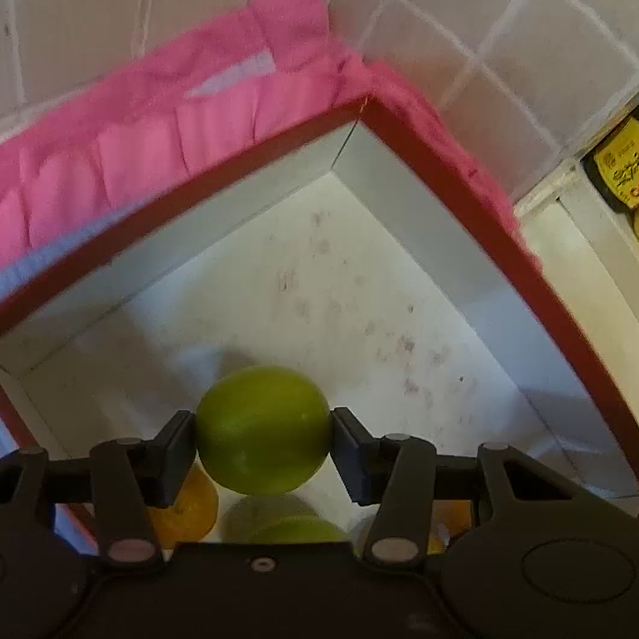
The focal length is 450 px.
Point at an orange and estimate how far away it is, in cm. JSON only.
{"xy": [188, 519], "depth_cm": 14.8}
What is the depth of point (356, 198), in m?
0.258
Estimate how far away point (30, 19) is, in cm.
15.1
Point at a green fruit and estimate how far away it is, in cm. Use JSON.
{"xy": [261, 421], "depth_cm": 12.5}
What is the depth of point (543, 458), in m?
0.227
